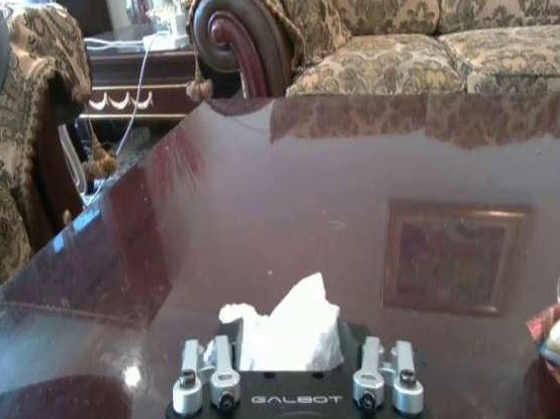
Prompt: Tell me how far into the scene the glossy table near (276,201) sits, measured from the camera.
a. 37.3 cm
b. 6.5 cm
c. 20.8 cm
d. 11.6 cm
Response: a

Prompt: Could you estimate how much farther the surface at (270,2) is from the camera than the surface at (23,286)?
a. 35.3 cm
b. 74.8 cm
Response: b

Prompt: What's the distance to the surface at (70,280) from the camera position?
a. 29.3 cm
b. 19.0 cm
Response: a

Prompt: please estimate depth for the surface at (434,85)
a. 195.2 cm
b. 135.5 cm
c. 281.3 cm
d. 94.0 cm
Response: d

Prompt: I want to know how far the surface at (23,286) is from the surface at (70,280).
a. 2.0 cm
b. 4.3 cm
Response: b

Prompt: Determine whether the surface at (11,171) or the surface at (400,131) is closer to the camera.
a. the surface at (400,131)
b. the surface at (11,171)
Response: a

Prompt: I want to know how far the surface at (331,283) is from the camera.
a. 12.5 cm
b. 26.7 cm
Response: b

